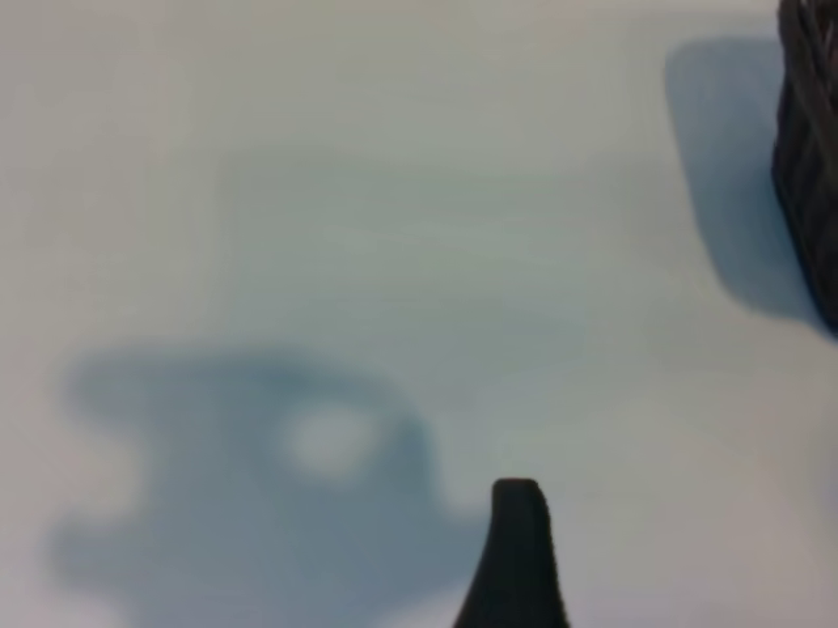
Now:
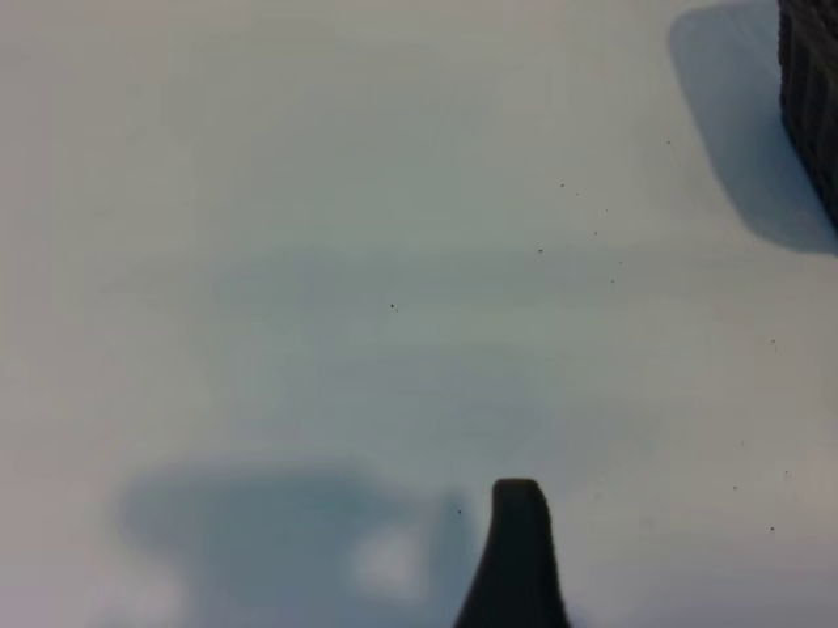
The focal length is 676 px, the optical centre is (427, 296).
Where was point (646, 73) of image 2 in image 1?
[638, 105]
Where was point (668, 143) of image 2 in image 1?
[653, 186]
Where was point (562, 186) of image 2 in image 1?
[541, 224]
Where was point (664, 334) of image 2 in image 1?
[629, 396]
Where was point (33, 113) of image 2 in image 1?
out of view
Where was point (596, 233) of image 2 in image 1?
[571, 280]
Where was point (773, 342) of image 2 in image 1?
[735, 413]
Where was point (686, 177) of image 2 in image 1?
[668, 226]
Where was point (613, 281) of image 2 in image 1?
[583, 335]
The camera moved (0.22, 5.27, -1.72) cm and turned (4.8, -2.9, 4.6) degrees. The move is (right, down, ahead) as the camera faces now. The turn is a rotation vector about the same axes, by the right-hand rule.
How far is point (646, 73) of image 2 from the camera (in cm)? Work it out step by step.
Same point in image 1: (638, 105)
Lens distortion: small
Without the rotation = (638, 105) rotated by (-4.8, 2.9, -4.6) degrees = (657, 145)
Shift in y = 145 - 73 = 72 px
Pixels from centre = 145 - 296 = -151 px
Depth = (focal length * move down - pixels from centre * move ahead) / shift = (676 * 5.27 - (-151) * (-1.72)) / 72 = (3562.52 - 259.72) / 72 = 3302.8 / 72 = 45.9 cm
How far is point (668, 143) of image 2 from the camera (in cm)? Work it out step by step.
Same point in image 1: (653, 186)
Lens distortion: small
Without the rotation = (653, 186) rotated by (-4.8, 2.9, -4.6) degrees = (681, 223)
Shift in y = 223 - 143 = 80 px
Pixels from centre = 223 - 296 = -73 px
Depth = (focal length * move down - pixels from centre * move ahead) / shift = (676 * 5.27 - (-73) * (-1.72)) / 80 = (3562.52 - 125.56) / 80 = 3436.96 / 80 = 43.0 cm
